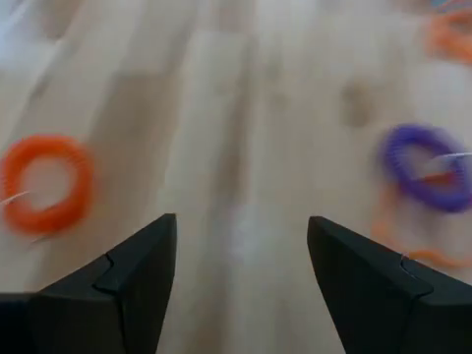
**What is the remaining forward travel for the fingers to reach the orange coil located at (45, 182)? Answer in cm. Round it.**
5 centimetres

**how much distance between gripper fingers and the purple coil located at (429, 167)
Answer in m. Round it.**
0.12 metres

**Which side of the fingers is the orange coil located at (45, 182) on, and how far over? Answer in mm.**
95 millimetres left

